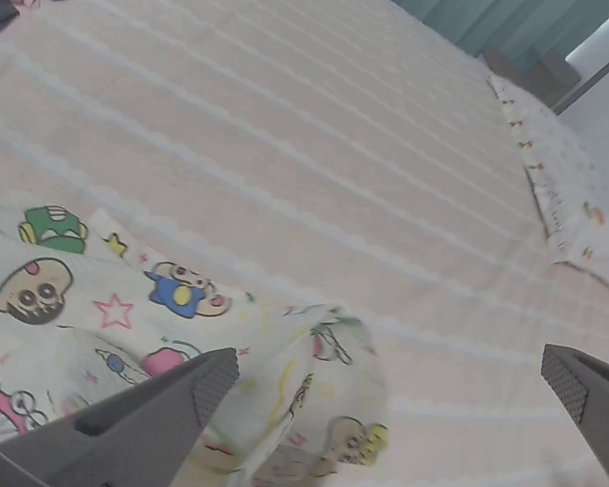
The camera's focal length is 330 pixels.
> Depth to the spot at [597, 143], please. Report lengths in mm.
around 830 millimetres
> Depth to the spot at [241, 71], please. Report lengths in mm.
around 409 millimetres
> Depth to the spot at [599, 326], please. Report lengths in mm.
around 509 millimetres
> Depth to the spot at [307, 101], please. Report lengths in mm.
around 438 millimetres
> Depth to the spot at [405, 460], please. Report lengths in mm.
around 263 millimetres
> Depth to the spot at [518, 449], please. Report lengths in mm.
around 305 millimetres
